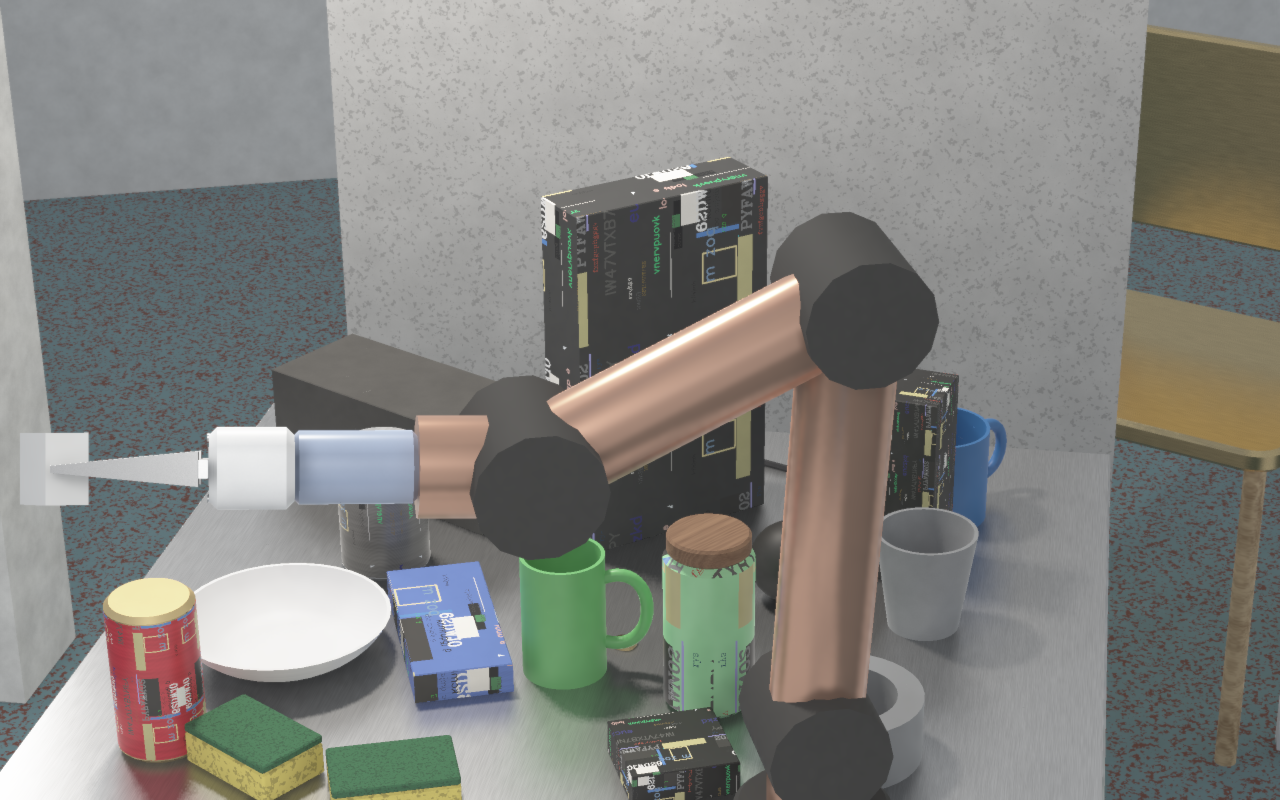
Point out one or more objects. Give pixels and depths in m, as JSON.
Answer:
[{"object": "box", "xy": [449, 632], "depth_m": 1.939}, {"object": "can", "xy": [154, 666], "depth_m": 1.783}]

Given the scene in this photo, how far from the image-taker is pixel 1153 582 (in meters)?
3.739

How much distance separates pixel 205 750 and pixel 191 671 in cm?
5.8

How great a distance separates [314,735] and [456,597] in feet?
0.756

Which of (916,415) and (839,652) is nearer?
(839,652)

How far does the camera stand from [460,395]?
218.7 cm

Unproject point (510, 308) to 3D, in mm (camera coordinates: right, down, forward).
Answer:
(-136, -96, 2617)

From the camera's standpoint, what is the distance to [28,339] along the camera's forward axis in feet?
11.083

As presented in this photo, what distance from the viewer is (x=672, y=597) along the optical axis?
1.832 metres

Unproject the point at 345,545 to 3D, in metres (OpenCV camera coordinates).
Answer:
(-0.244, 0.121, 2.067)

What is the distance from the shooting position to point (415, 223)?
2.596m

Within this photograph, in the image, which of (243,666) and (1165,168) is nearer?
(243,666)

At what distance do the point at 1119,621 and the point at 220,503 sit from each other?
237.7cm

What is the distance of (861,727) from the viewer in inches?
64.26

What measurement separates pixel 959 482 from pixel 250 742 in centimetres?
66.3

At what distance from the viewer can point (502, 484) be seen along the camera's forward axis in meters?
1.490

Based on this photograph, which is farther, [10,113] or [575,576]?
[10,113]

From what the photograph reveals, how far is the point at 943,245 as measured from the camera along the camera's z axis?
8.213 feet
